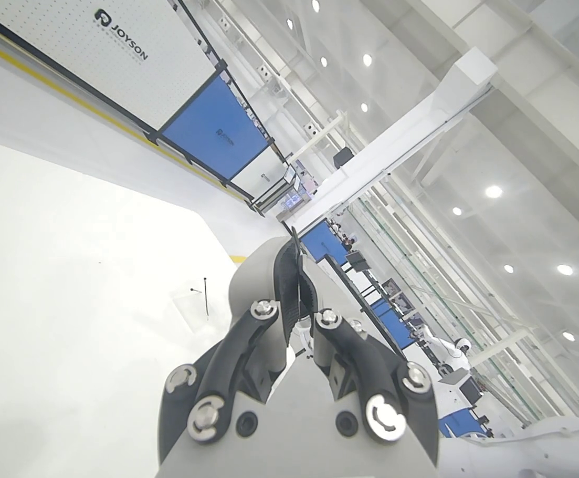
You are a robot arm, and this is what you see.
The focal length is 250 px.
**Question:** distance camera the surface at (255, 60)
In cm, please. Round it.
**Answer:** 579 centimeters.

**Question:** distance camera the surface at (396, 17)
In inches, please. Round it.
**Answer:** 143 inches.

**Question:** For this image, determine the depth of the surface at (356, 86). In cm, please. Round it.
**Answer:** 510 centimeters.

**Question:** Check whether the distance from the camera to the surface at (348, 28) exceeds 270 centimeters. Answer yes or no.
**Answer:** Yes.

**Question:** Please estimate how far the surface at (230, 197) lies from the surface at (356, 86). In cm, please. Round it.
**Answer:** 383 centimeters.

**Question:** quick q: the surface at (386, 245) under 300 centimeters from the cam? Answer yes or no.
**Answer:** No.

